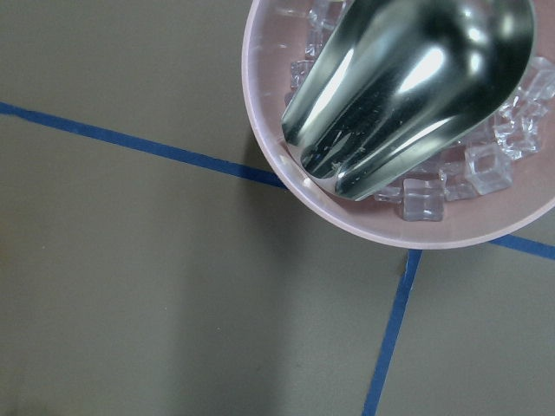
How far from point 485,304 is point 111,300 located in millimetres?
300

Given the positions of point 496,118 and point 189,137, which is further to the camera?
point 189,137

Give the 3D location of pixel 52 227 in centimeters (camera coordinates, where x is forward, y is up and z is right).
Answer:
(33.8, -1.8, -19.1)

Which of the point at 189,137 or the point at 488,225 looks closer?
the point at 488,225

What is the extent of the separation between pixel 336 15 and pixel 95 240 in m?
0.257

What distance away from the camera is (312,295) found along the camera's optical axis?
0.320m

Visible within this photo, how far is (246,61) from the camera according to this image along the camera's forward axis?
0.226 m

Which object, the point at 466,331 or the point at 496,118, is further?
the point at 466,331

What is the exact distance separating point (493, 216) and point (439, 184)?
41mm

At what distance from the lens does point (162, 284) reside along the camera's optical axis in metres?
0.331

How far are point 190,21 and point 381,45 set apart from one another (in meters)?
0.169

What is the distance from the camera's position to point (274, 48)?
258 millimetres

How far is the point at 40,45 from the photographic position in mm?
335

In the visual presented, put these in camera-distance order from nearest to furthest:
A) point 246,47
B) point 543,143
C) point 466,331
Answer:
point 246,47
point 543,143
point 466,331

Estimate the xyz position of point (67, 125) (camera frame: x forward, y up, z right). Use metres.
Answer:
(0.334, 0.068, -0.177)

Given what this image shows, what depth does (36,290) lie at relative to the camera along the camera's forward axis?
0.341 meters

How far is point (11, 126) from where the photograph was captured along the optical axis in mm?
339

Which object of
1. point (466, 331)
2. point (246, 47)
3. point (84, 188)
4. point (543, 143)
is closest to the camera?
point (246, 47)

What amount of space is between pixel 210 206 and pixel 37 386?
0.714 feet

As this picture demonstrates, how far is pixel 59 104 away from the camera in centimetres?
33.5

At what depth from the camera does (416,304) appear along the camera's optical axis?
0.312 meters

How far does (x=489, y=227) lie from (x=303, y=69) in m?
0.158

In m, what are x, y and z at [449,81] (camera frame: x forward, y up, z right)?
(0.227, 0.071, 0.097)
